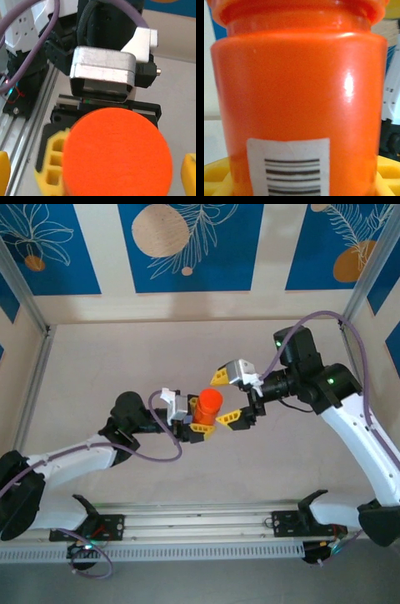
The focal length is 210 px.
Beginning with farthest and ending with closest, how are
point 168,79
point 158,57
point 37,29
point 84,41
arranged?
point 158,57
point 168,79
point 37,29
point 84,41

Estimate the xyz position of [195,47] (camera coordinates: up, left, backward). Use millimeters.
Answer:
(190, -367, -794)

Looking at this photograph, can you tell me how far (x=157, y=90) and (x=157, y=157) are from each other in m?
0.569

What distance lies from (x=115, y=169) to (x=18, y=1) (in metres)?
0.398

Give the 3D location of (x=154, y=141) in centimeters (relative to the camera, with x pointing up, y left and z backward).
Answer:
(-2.0, -2.6, -10.0)

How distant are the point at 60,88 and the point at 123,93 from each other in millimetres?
470

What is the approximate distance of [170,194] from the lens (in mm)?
450

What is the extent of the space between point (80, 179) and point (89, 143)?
1.5cm

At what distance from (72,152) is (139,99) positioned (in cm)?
52.7

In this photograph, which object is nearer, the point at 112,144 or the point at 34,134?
the point at 112,144

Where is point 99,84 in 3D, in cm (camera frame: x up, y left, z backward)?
(0.8, -0.1, -13.4)

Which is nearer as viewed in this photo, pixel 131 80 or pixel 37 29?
pixel 131 80

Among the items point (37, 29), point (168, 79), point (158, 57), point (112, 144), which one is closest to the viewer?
point (112, 144)

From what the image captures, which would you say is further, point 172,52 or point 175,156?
point 172,52

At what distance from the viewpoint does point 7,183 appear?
94 millimetres

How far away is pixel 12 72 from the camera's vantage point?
481mm

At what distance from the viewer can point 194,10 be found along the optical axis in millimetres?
686

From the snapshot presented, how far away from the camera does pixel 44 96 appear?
0.569 m

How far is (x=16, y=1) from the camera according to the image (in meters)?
0.389

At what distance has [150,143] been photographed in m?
0.099

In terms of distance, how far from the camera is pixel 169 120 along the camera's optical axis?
0.574m

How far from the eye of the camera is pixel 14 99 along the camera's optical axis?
53.4 centimetres

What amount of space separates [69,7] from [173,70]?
0.521 metres
